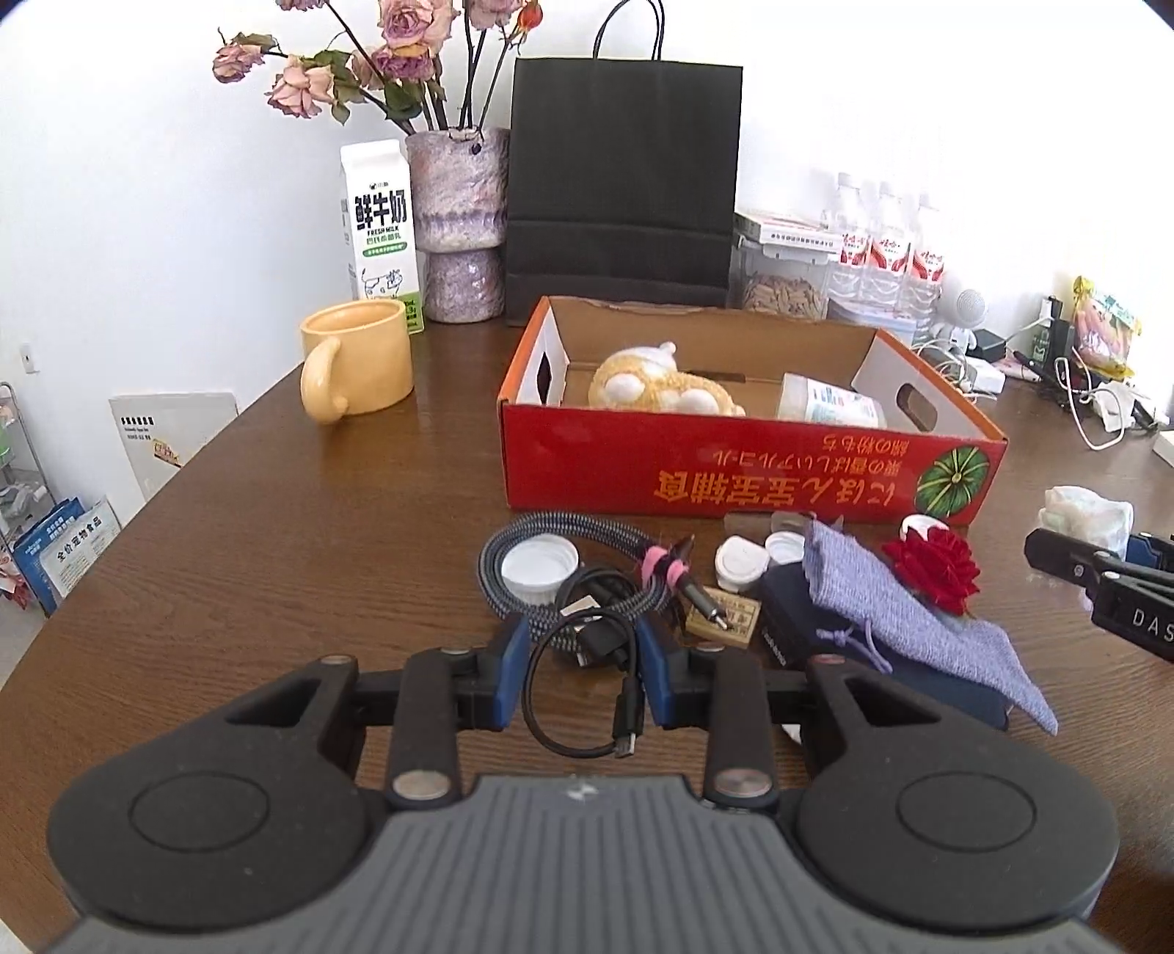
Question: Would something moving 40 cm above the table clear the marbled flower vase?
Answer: Yep

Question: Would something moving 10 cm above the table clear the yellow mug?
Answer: Yep

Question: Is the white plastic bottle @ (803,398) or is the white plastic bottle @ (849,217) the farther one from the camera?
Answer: The white plastic bottle @ (849,217) is the more distant one.

